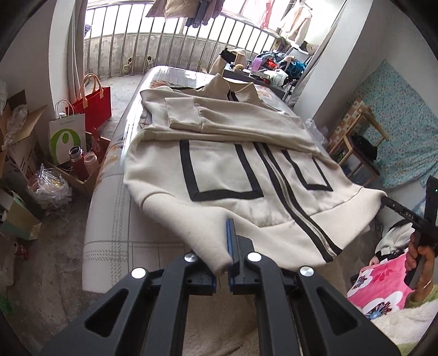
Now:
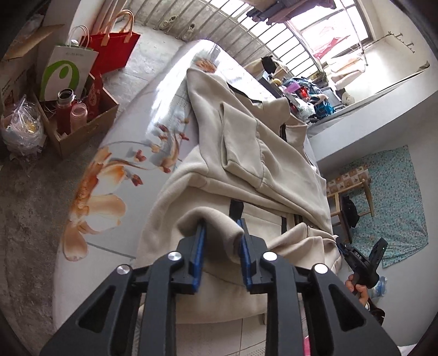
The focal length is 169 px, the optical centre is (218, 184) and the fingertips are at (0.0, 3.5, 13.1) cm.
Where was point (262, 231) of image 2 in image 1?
[213, 154]
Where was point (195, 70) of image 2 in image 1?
[144, 90]
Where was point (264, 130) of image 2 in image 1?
[202, 100]
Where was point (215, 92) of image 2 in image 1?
[161, 96]
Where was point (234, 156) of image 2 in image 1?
[174, 118]
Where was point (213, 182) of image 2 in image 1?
[160, 133]
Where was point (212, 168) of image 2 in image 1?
[158, 127]
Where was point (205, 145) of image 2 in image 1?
[154, 121]
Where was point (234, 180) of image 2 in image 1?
[179, 131]
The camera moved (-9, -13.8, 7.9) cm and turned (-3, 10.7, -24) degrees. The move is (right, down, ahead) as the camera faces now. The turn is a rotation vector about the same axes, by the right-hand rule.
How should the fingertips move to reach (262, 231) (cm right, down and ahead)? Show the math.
Same point in image 1: (213, 154)
Lens distortion: small
Corrected for the turn = (213, 154) rotated by (3, -10.7, 24) degrees = (197, 138)
Shift in y = 138 − 231 = -93 px
Pixels from centre = 138 − 184 = -46 px
Depth = (focal length × move down − pixels from centre × move ahead) / shift = (169 × (-13.8) − (-46) × 7.9) / (-93) = (-2332.2 − (-363.4)) / (-93) = -1968.8 / (-93) = 21.2 cm
Right of the camera ≈ 5.8 cm
Down from the camera ≈ 6.2 cm
From the fingertips = (right, down, depth) − fingertips = (5.8, 6.2, 21.2) − (0.0, 3.5, 13.1) = (5.8, 2.7, 8.1) cm
Would the fingertips close on that exact spot? no
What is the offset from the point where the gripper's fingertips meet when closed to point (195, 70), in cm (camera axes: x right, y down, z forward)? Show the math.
Same point in image 1: (144, 90)
Lens distortion: too large to triangulate
Depth ≈ 21.5 cm
Right of the camera ≈ -3.6 cm
Down from the camera ≈ -17.6 cm
From the fingertips = (right, down, depth) − fingertips = (-3.6, -17.6, 21.5) − (0.0, 3.5, 13.1) = (-3.6, -21.1, 8.4) cm
Would the fingertips close on that exact spot? no
